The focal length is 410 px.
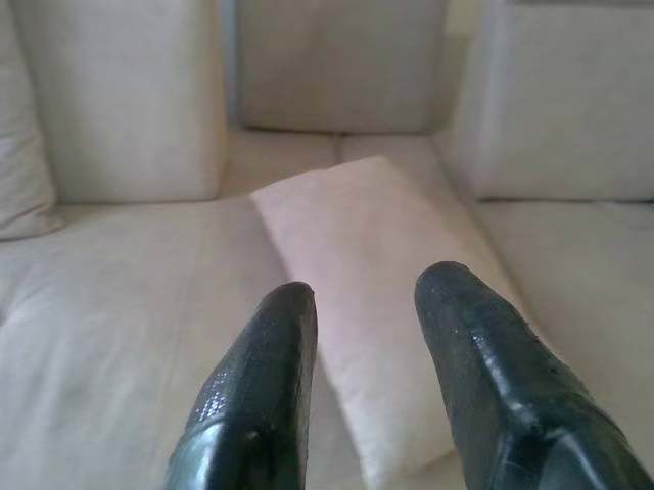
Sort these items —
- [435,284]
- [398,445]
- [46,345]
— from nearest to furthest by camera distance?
[435,284]
[398,445]
[46,345]

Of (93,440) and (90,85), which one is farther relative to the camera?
(90,85)

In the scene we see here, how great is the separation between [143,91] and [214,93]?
0.448ft

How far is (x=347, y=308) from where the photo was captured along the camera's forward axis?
0.515 meters

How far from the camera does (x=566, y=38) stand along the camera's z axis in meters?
0.818

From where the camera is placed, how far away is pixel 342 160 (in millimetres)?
1071

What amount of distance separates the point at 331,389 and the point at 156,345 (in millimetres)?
256

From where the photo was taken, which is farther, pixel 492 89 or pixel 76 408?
pixel 492 89

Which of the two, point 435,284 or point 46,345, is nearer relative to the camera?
point 435,284

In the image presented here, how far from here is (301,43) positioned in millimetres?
1055

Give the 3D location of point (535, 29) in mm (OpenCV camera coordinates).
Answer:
(422, -450, 811)

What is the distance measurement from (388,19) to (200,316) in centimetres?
89.4

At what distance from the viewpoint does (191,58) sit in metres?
0.803

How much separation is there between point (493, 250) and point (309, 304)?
2.723 feet

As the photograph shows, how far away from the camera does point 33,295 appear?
640mm

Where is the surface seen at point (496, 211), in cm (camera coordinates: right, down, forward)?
(38.5, -9.1, 92.5)

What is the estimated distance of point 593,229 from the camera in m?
0.879

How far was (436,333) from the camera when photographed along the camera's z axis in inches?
3.49

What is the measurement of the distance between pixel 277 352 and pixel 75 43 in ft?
3.143

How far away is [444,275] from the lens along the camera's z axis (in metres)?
0.094

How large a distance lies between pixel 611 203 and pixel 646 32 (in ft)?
1.177

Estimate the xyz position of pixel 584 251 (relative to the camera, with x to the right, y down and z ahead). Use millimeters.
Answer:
(530, -1, 834)

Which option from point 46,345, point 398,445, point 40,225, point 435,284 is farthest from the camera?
point 40,225
